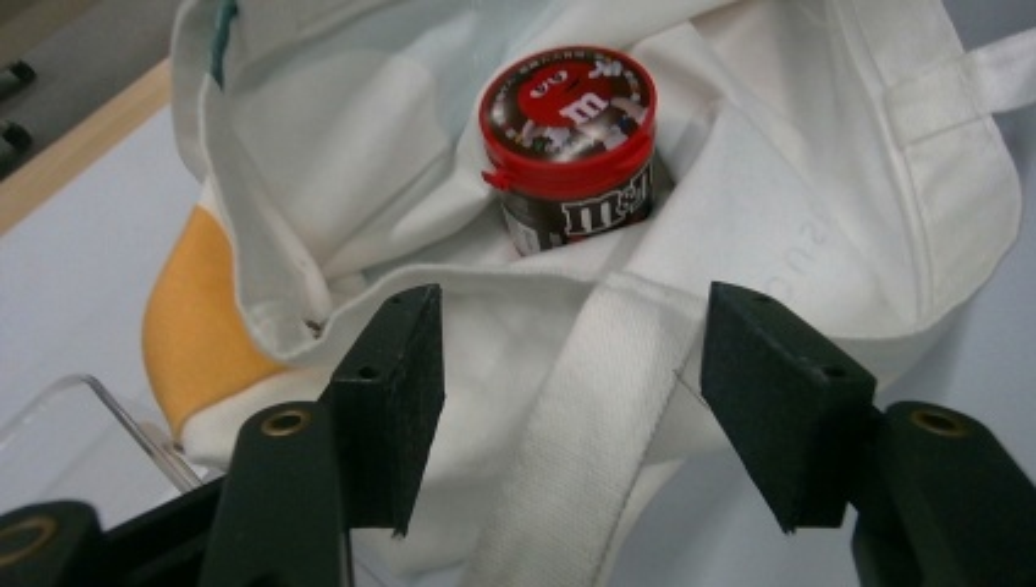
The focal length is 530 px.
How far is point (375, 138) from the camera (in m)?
0.224
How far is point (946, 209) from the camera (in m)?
0.193
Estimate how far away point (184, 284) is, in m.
0.156
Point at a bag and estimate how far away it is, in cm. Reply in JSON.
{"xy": [839, 201], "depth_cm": 21.4}
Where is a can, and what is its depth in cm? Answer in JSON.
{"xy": [565, 111], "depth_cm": 18.3}
